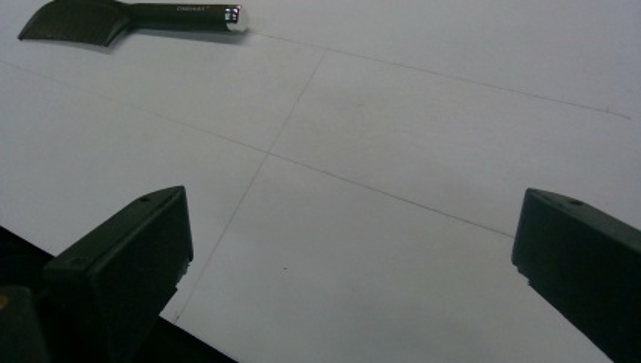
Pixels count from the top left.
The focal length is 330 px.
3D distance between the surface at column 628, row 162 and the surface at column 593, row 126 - 2.6 centimeters
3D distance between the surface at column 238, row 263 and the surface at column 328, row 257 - 5.1 centimeters
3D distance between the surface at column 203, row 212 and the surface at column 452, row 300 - 14.6 centimeters
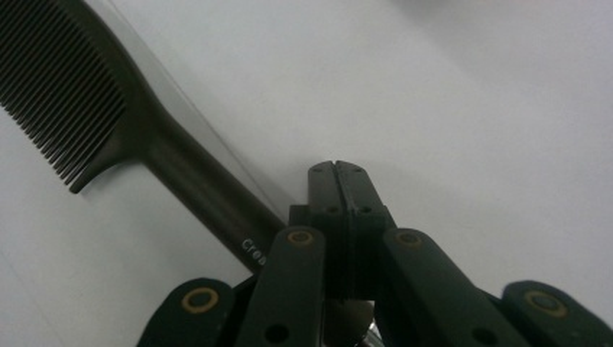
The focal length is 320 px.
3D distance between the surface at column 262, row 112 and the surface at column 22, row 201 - 9.9 centimeters
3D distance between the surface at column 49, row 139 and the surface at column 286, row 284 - 11.6 centimeters
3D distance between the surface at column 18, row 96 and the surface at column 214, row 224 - 9.6 centimeters
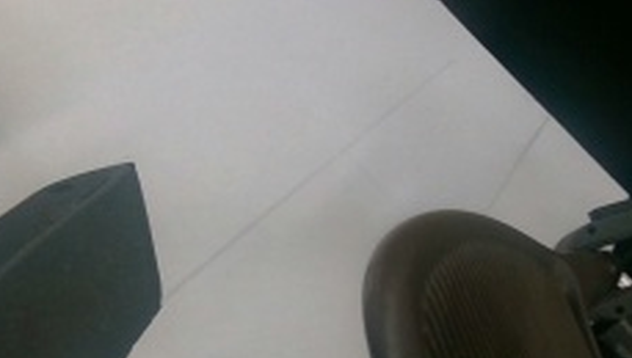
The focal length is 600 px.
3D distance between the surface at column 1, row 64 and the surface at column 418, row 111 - 24.5 centimeters
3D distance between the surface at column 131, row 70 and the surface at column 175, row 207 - 7.7 centimeters
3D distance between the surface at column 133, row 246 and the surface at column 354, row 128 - 29.1 centimeters
